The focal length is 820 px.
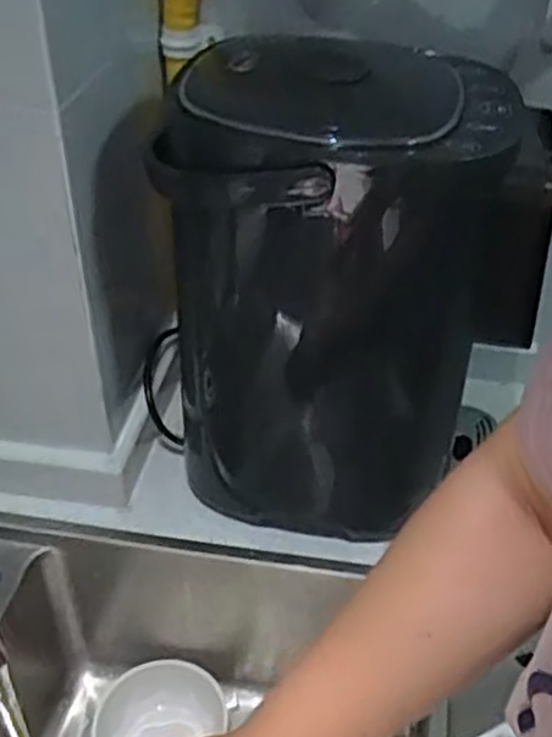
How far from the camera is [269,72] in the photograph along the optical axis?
569 millimetres

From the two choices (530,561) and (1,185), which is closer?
(530,561)

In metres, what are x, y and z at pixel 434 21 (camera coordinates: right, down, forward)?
(0.131, -0.286, 0.663)

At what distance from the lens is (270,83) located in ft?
1.831

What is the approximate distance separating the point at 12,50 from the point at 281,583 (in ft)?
1.505

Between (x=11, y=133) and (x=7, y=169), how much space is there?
0.120ft

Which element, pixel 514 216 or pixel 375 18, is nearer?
pixel 514 216

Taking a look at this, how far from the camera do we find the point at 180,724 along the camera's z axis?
78.2 centimetres

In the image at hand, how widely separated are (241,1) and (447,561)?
1.621 ft

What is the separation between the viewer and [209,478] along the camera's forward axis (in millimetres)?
763

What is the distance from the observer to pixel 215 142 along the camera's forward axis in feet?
1.690

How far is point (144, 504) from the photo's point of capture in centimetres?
74.4

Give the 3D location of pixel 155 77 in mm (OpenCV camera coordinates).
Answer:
(-105, -258, 736)

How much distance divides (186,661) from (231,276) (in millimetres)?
369

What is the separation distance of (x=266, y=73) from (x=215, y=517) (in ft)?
1.221

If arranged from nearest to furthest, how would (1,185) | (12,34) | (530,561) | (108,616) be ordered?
(530,561)
(12,34)
(1,185)
(108,616)

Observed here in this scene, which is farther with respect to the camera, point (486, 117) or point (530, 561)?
point (486, 117)

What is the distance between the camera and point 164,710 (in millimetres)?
781

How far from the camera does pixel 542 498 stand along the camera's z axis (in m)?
0.421

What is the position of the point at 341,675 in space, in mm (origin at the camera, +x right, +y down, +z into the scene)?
(37, 170, 452)

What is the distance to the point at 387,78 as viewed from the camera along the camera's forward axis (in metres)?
0.568

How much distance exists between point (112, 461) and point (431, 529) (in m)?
0.351

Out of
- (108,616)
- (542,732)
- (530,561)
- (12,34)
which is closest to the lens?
(542,732)
